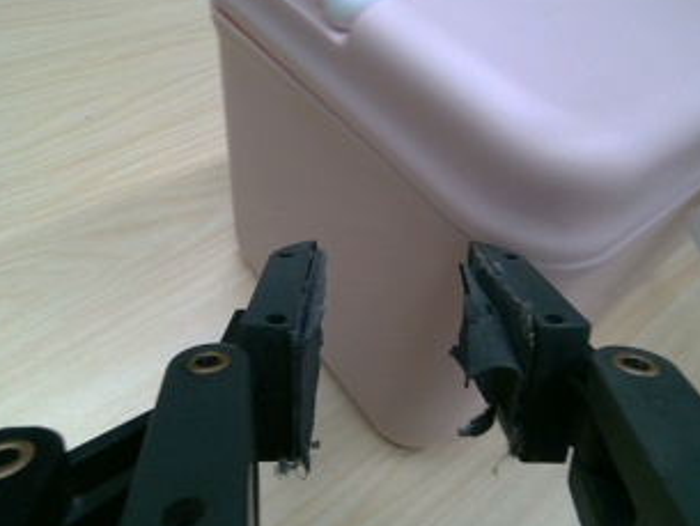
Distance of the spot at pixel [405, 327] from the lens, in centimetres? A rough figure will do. 16 cm.
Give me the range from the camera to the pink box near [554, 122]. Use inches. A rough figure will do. 4 in.
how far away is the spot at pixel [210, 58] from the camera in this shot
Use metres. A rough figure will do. 0.38 m.
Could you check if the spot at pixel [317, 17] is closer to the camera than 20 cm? Yes.
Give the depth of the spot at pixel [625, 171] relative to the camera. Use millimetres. 102 mm.
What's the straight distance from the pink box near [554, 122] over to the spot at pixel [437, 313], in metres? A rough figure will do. 0.06 m.
